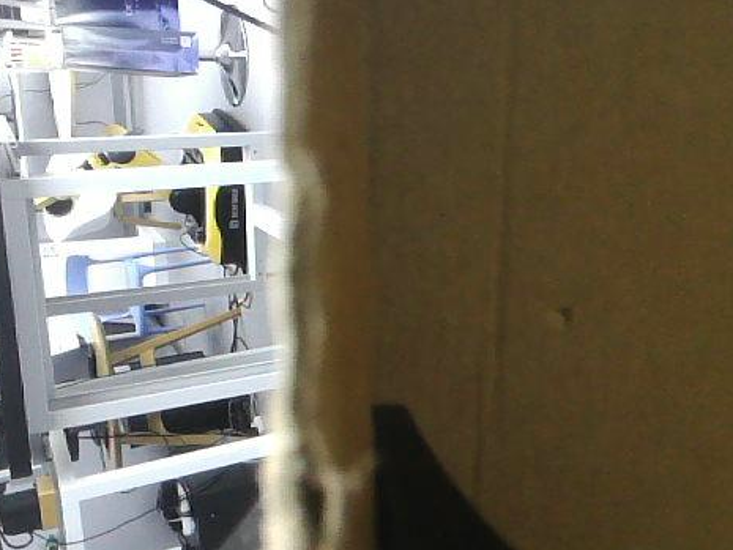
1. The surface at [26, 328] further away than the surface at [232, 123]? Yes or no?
No
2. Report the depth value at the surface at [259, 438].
2.25m
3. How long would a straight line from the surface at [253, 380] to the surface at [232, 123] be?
1.86m
